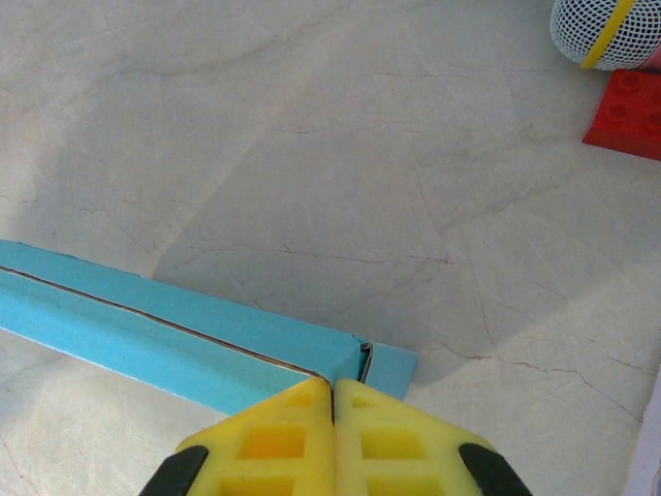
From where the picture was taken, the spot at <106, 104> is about 33.7 cm away.
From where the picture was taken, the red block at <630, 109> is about 19.1 cm away.
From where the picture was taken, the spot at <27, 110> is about 37.1 cm away.
